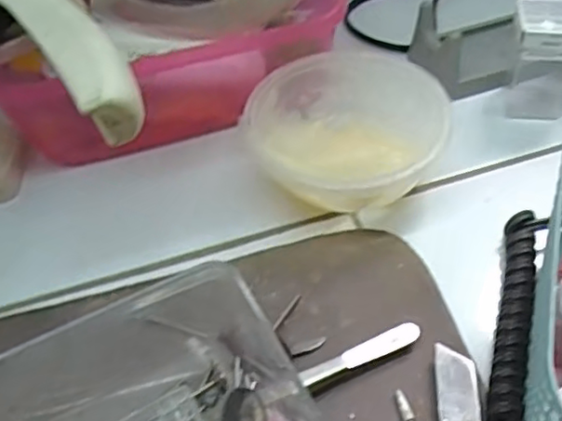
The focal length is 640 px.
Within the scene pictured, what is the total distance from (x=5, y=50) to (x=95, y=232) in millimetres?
99

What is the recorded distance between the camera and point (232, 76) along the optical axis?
1.177 ft

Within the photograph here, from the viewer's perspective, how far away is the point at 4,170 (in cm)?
36.0

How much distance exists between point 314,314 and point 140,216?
0.125m

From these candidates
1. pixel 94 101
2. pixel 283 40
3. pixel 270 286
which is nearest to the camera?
pixel 94 101

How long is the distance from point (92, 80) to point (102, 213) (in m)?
0.125

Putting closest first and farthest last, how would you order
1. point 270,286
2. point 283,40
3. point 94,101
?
point 94,101 → point 270,286 → point 283,40

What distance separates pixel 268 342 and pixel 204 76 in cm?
15.3

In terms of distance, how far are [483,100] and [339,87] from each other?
9.8 centimetres

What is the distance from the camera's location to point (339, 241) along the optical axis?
32.4 centimetres

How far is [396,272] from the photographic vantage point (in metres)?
0.304

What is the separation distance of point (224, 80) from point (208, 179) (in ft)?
0.177

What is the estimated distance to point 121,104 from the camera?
0.862 feet

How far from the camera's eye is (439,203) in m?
0.335

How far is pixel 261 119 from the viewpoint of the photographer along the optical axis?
327mm

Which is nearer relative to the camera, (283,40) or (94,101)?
(94,101)

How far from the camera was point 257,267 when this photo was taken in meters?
0.316

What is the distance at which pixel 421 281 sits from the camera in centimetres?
29.8

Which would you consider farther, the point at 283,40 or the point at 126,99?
the point at 283,40

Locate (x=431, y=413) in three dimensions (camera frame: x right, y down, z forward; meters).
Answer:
(0.063, 0.085, 0.256)

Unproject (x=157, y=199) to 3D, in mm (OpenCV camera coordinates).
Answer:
(-65, -5, 369)

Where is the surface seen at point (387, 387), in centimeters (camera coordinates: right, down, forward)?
(4.6, 7.6, 26.7)

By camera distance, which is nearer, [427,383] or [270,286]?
[427,383]
